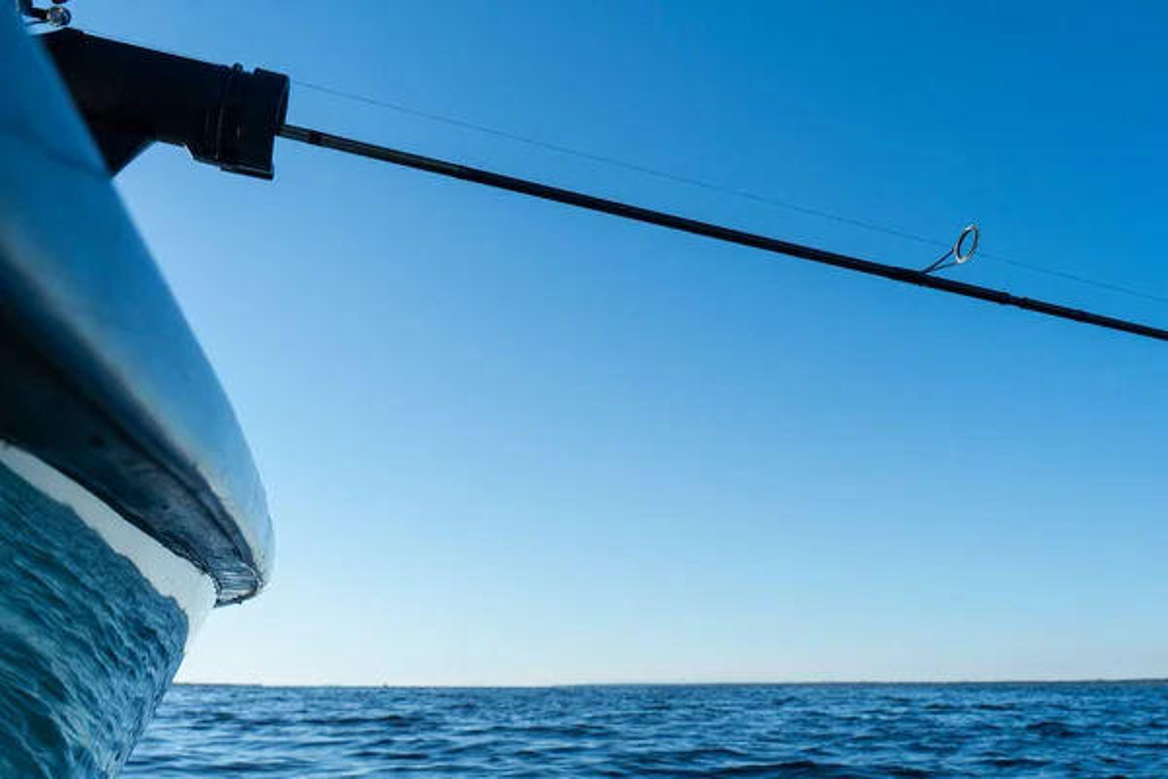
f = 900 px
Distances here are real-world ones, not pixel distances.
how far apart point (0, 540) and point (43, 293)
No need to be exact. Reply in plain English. Just about 114 mm.
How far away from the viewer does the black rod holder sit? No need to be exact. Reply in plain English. Its depth is about 565 mm.
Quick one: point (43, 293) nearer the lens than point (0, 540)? yes
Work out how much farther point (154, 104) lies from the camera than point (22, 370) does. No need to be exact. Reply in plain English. Depth difference is 240 mm.
